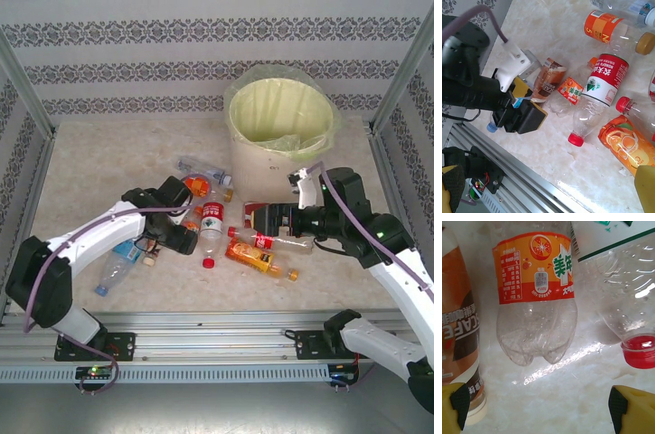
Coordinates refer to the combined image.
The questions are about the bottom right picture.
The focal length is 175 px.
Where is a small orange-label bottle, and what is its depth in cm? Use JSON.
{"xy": [533, 299], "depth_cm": 11.0}
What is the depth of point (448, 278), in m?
0.114
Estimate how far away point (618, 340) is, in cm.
18.2
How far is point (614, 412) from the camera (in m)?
0.089
